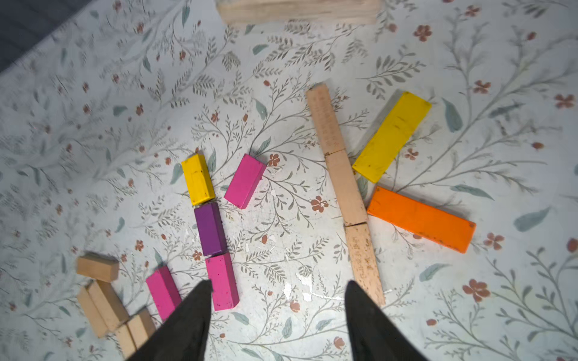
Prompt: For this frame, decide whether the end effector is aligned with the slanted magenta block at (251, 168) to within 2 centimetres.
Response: No.

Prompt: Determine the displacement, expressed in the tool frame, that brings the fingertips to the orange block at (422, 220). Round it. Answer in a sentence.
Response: Shift 14 centimetres right, 4 centimetres down and 10 centimetres forward.

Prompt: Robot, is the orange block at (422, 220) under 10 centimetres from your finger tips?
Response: No.

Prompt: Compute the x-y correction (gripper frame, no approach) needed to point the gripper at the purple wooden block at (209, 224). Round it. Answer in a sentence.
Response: You'd move 9 centimetres left and 8 centimetres down.

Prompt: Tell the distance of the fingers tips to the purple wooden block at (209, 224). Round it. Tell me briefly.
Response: About 19 centimetres.

